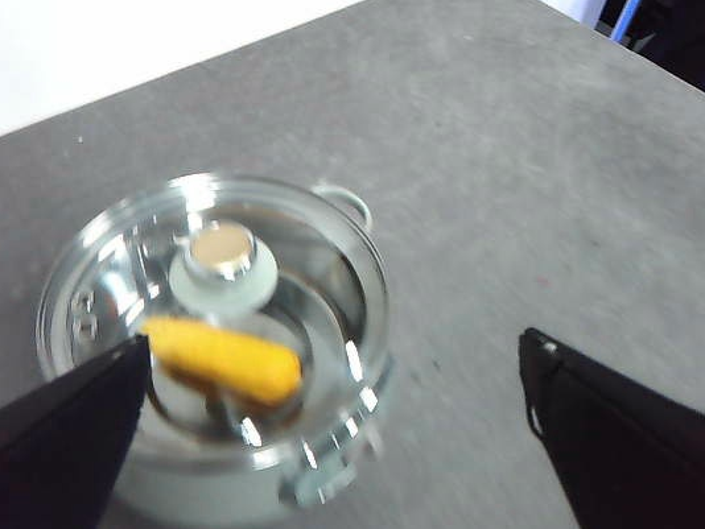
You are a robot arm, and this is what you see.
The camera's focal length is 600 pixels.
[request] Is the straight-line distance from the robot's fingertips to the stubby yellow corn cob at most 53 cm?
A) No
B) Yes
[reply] B)
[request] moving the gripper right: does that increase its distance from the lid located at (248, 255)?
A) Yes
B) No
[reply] A)
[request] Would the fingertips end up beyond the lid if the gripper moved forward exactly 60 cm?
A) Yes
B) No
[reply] A)
